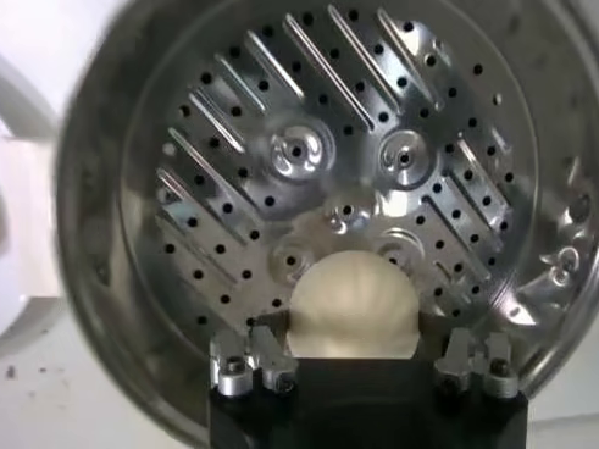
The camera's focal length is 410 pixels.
Question: Which sits closer to the camera, the steamer @ (343, 183) or the spot at (384, 400), in this frame?
Options: the steamer @ (343, 183) | the spot at (384, 400)
Answer: the spot at (384, 400)

Question: How far away from the viewer does the spot at (343, 18) sit?
Options: 24.2 cm | 51.0 cm | 16.6 cm | 35.1 cm
Answer: 24.2 cm

Question: depth from camera for the spot at (46, 192)
Options: 20.7 cm | 37.0 cm
Answer: 20.7 cm

Question: the depth at the spot at (125, 155)?
Options: 12.0 cm | 6.2 cm | 3.3 cm | 23.0 cm
Answer: 23.0 cm

Question: what depth is the spot at (321, 181) at
Options: 55.2 cm | 12.6 cm | 26.3 cm | 115.6 cm
Answer: 26.3 cm

